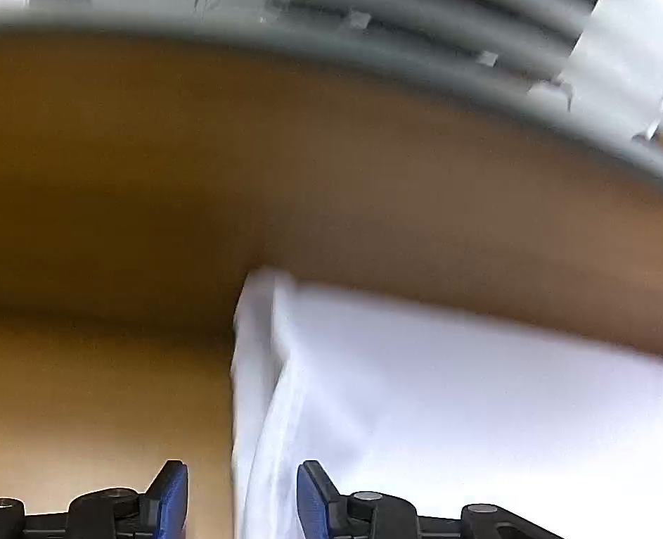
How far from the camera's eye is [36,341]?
0.19 m

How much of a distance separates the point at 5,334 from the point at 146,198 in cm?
8.9

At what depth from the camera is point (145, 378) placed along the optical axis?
0.19 metres

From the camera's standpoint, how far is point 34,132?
0.14 metres

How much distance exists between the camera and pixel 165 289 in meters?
0.20

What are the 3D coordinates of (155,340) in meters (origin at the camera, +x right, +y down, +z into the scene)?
(-0.073, 0.029, 0.206)

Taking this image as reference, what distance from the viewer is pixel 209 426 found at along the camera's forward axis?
18.5cm

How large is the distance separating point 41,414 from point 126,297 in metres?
0.06

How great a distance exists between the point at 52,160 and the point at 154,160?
0.03m

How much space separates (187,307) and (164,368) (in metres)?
0.03

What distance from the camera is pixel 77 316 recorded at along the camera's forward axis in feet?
0.65

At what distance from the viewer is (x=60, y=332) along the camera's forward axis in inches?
7.61

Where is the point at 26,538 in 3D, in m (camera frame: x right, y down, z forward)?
(-0.054, 0.048, 0.073)

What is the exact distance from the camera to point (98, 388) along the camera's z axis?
7.12 inches

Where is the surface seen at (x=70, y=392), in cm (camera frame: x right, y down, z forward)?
(-9.8, 4.5, 17.5)

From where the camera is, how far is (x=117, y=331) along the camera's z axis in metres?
0.20
